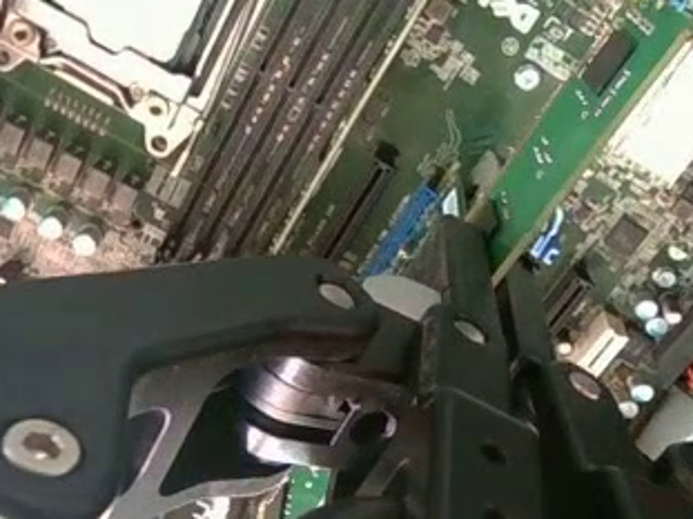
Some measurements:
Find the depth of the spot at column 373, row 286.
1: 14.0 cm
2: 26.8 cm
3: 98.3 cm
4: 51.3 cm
1
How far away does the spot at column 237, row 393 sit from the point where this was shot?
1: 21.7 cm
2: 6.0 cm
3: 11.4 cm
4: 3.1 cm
3
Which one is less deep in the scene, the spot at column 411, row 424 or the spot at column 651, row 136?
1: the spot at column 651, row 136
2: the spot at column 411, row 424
2
